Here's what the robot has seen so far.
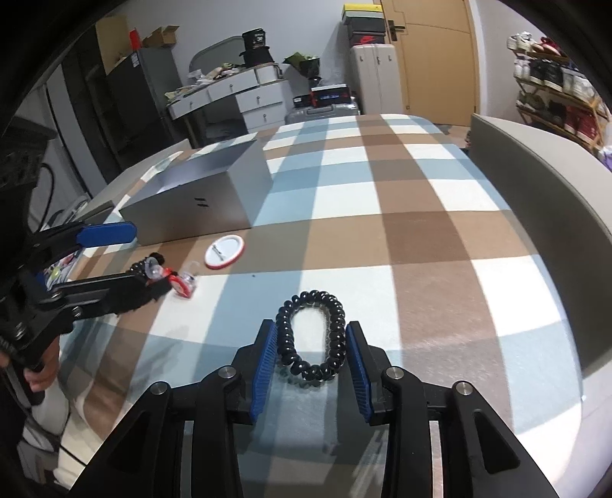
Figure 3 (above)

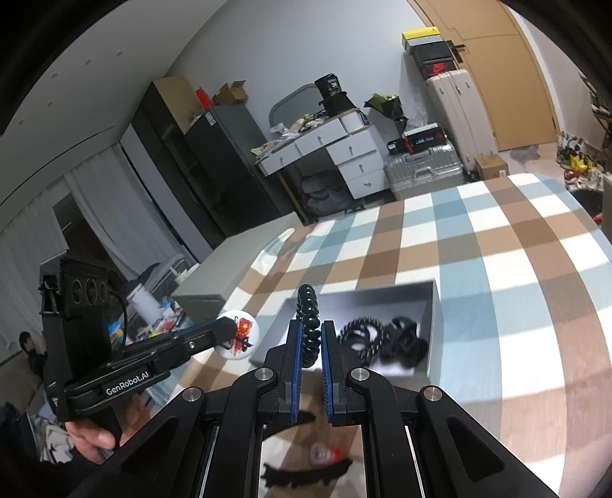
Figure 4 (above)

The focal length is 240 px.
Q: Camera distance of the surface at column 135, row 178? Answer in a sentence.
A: The distance from the camera to the surface at column 135, row 178 is 2.404 m.
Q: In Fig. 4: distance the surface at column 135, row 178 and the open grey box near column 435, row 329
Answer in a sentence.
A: A straight line from the surface at column 135, row 178 to the open grey box near column 435, row 329 would be 3.599 m long.
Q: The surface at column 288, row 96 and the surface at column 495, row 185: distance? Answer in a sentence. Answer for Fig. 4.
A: Between the surface at column 288, row 96 and the surface at column 495, row 185, the distance is 1.978 m.
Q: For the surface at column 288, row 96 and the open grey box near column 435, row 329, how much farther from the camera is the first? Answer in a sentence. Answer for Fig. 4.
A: The additional distance from the camera to the surface at column 288, row 96, beyond the open grey box near column 435, row 329, is 1.532 m.
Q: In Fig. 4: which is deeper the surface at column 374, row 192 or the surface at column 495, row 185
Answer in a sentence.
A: Looking at the surface at column 374, row 192 and the surface at column 495, row 185, the one further back is the surface at column 374, row 192.
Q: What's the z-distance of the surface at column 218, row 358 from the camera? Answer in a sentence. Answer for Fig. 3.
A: In camera coordinates, the surface at column 218, row 358 has a depth of 0.136 m.
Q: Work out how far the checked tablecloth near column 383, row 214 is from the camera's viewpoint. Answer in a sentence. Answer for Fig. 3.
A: From the look of it, the checked tablecloth near column 383, row 214 is 0.200 m from the camera.
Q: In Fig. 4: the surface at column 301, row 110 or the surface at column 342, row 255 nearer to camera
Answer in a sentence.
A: Comparing the surface at column 301, row 110 with the surface at column 342, row 255, the nearer to the camera is the surface at column 342, row 255.
